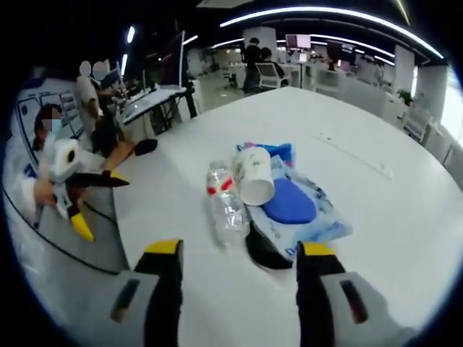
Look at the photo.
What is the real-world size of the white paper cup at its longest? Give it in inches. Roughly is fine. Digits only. 4
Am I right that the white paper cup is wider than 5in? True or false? False
